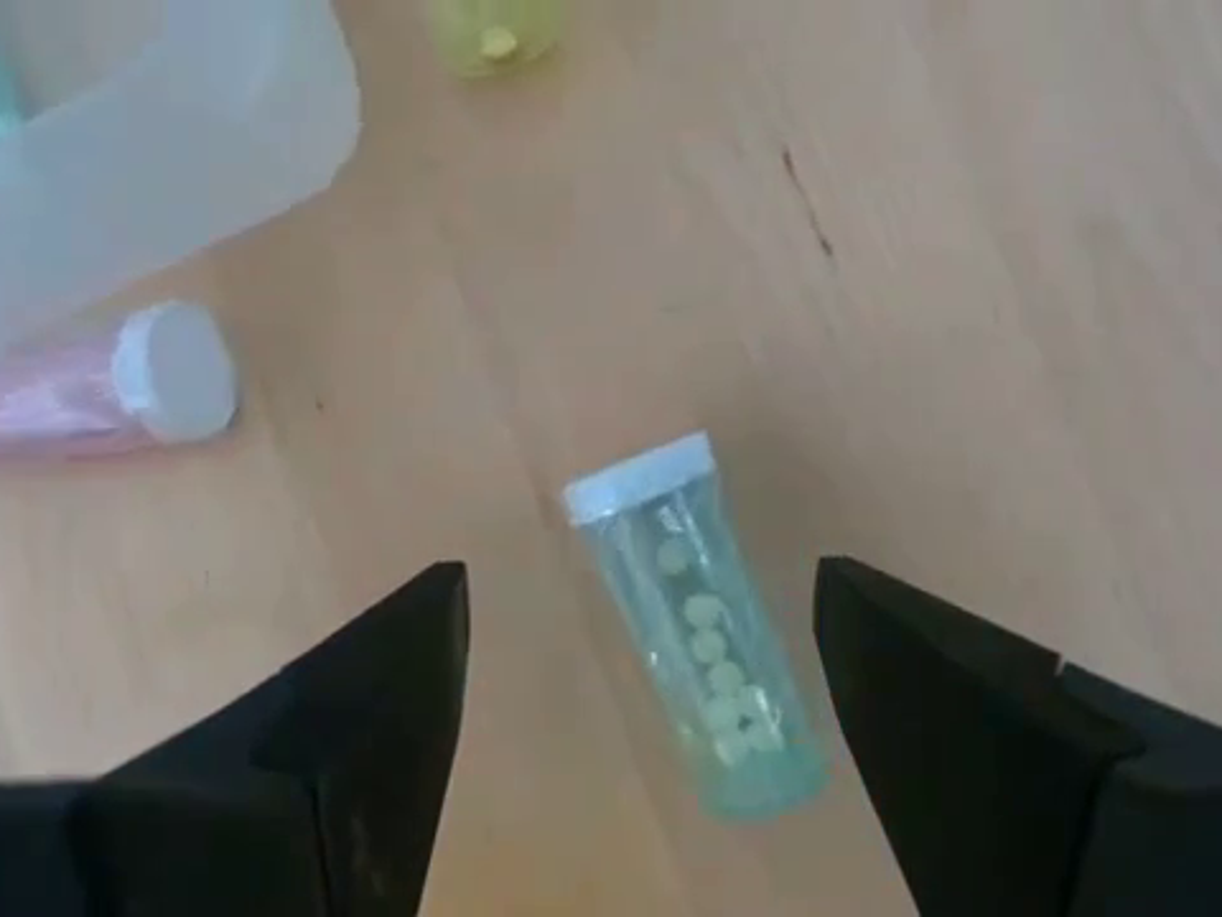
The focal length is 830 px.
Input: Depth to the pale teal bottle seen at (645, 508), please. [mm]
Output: 130 mm
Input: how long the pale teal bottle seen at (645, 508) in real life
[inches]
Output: 2.4 in
